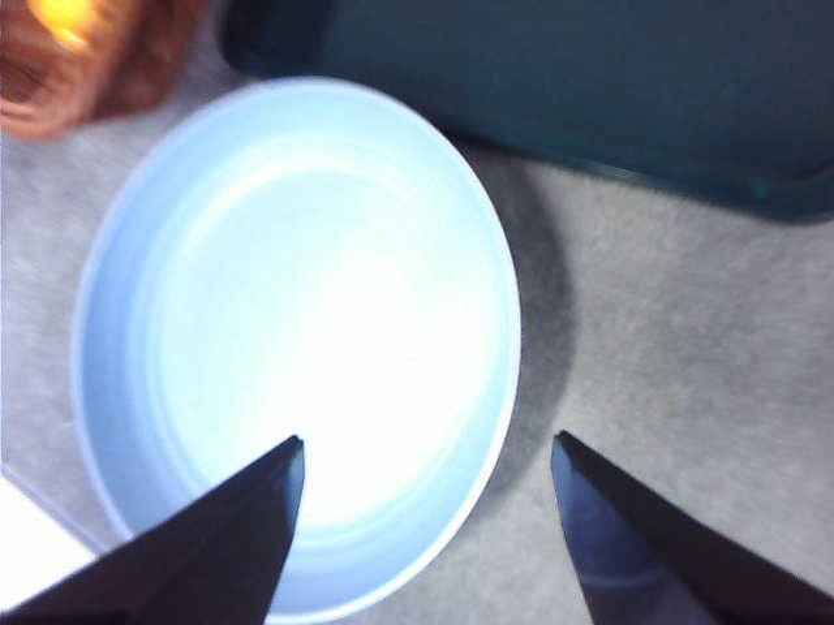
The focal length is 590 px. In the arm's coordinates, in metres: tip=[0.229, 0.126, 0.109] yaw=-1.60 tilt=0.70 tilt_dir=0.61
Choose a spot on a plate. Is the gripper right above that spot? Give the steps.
Plate: pixel (300, 274)
Spot straight below the gripper: (539, 438)
Gap right in the picture ≈ -0.099 m
Gap up in the picture ≈ 0.064 m
Picture right, in the arm's axes = (cos(yaw), sin(yaw)) = (cos(-1.60), sin(-1.60)) = (-0.029, -1.000)
Picture up, in the arm's axes = (-sin(yaw), cos(yaw)) = (1.000, -0.029)
Move = gap right × picture right + gap up × picture up = -0.099 × (-0.029, -1.000) + 0.064 × (1.000, -0.029) = (0.067, 0.097) m
Goal = tip + move = (0.229, 0.126) + (0.067, 0.097) = (0.296, 0.223) m
Length of the move = √(0.067² + 0.097²) = 0.118 m
Lined up (within 0.02 m)? 0.118 ≥ 0.02, so no
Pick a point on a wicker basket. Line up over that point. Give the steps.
Wicker basket: pixel (56, 90)
Spot straight below the gripper: (539, 438)
Gap right in the picture ≈ -0.166 m
Gap up in the picture ≈ 0.128 m
Picture right, in the arm's axes = (cos(yaw), sin(yaw)) = (cos(-1.60), sin(-1.60)) = (-0.029, -1.000)
Picture up, in the arm's axes = (-sin(yaw), cos(yaw)) = (1.000, -0.029)
Move = gap right × picture right + gap up × picture up = -0.166 × (-0.029, -1.000) + 0.128 × (1.000, -0.029) = (0.133, 0.162) m
Goal = tip + move = (0.229, 0.126) + (0.133, 0.162) = (0.362, 0.288) m
Length of the move = √(0.133² + 0.162²) = 0.210 m
Lined up to begin with (within 0.02 m)? 0.210 ≥ 0.02, so no
